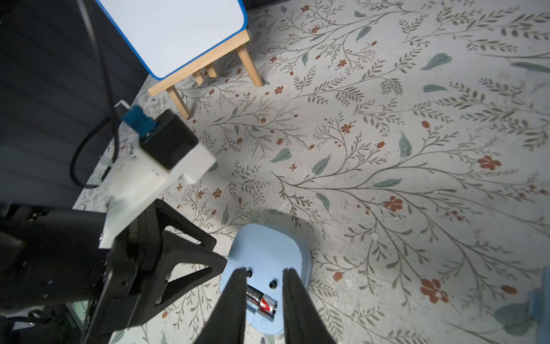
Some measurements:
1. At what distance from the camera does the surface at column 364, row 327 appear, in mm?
about 182 millimetres
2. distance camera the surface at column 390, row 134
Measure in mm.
about 238 millimetres
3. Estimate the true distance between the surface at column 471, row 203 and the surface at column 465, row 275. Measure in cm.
about 6.2 centimetres
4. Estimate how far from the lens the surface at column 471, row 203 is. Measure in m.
about 0.183 metres
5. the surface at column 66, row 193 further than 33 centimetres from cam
yes
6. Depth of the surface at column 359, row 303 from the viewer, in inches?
about 7.5 inches
